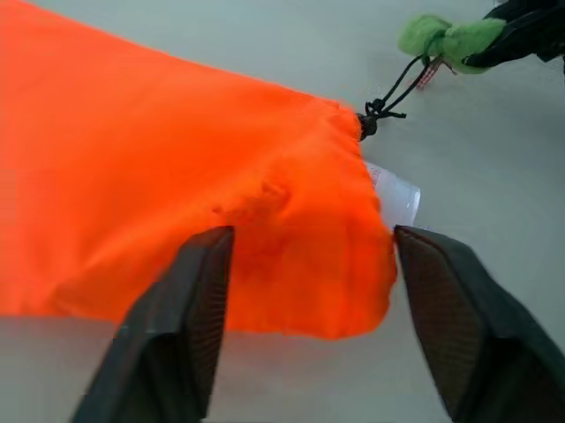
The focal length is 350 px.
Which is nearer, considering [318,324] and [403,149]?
[318,324]

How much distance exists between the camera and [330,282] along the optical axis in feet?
0.34

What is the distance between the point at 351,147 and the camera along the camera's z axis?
132 mm

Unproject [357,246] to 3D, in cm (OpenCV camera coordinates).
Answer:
(2.2, 1.0, 10.3)

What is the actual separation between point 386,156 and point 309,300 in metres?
0.13

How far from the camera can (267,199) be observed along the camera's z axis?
0.345ft

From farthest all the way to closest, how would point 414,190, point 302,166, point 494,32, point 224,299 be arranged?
point 494,32, point 414,190, point 302,166, point 224,299

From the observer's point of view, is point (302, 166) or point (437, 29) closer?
point (302, 166)

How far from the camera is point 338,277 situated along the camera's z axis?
0.10m

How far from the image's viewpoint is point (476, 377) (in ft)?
0.21

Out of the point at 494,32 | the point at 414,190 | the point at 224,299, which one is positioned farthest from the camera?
the point at 494,32

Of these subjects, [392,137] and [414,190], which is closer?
[414,190]

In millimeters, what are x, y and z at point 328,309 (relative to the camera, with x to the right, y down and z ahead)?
(14, 29, 103)

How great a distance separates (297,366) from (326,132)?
0.283 feet

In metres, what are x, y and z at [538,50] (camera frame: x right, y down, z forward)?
(0.158, -0.101, 0.213)

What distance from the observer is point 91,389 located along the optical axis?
2.18 inches

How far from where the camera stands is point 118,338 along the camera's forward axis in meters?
0.06

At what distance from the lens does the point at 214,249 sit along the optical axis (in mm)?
81

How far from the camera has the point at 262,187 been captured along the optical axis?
0.11 metres

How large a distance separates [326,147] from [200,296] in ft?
0.24

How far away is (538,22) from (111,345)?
0.869 feet
